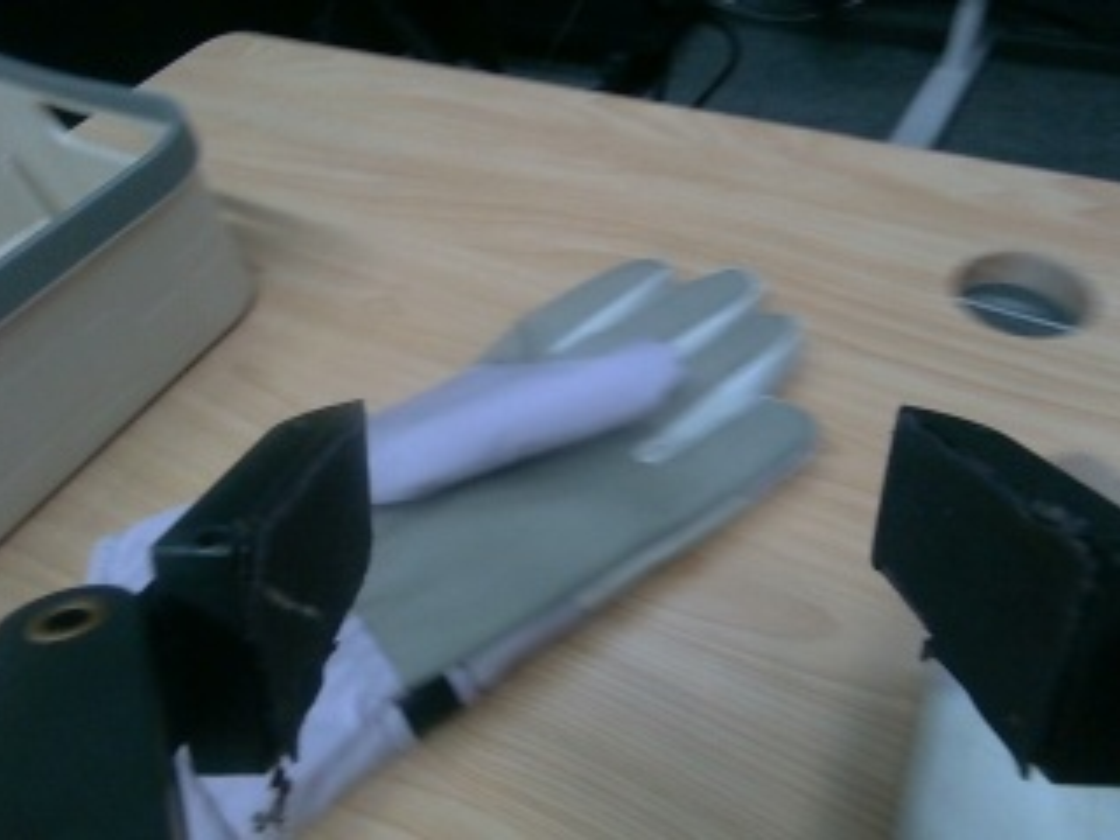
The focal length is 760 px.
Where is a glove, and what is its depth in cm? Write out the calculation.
Position in the image: (509, 551)
Edge pixels: (378, 417), (541, 645)
Span in the image = sqrt((541 - 378)**2 + (645 - 417)**2) = 280 px
Real span ~ 8.7 cm
Distance from the camera = focal length * real span / span in the image = 760 * 8.7 / 280 = 23.6 cm
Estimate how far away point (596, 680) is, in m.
0.224
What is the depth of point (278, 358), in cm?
32.7
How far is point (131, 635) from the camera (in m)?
0.060
